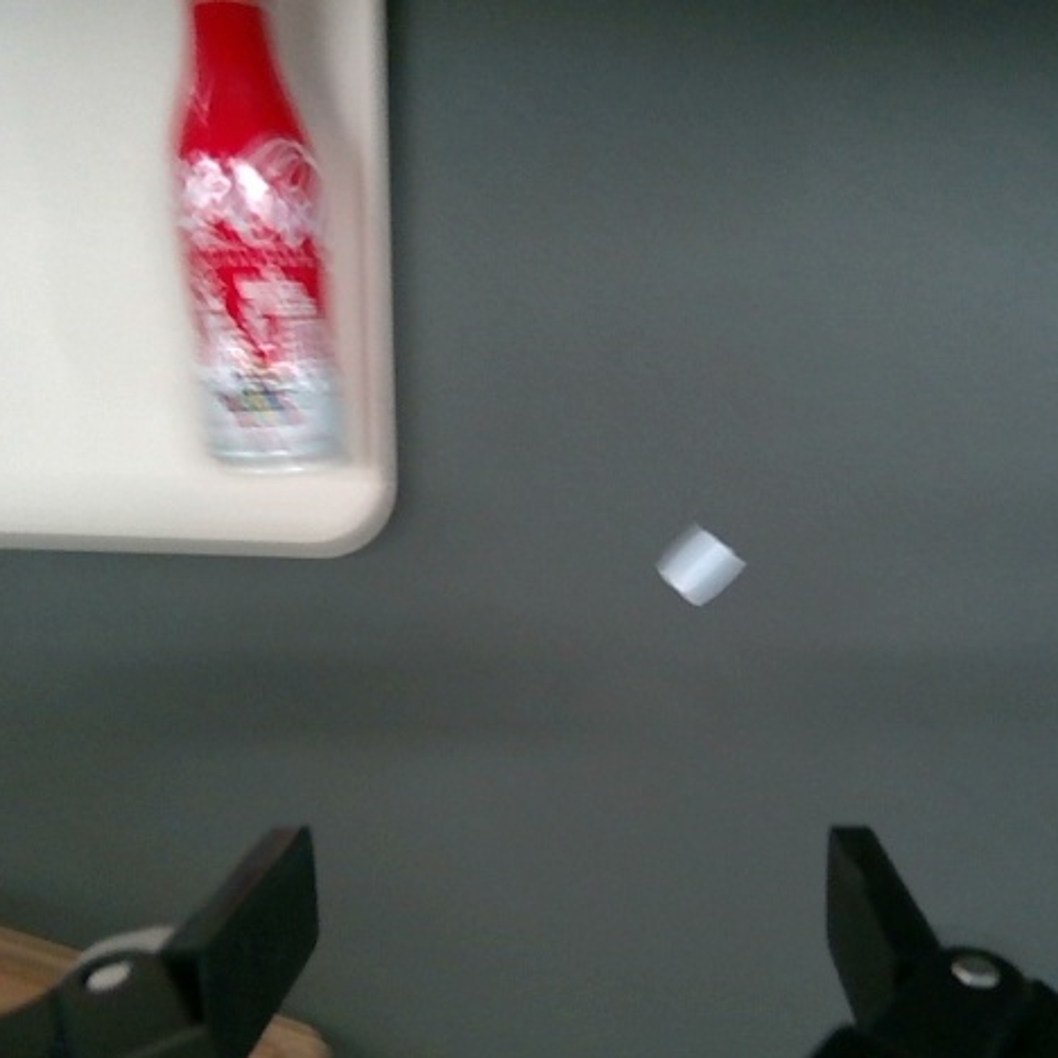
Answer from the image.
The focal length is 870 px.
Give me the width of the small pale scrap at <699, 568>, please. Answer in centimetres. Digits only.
3.1
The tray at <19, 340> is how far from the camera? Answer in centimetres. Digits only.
36.2
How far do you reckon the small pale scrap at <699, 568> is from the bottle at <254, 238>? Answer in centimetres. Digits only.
22.4
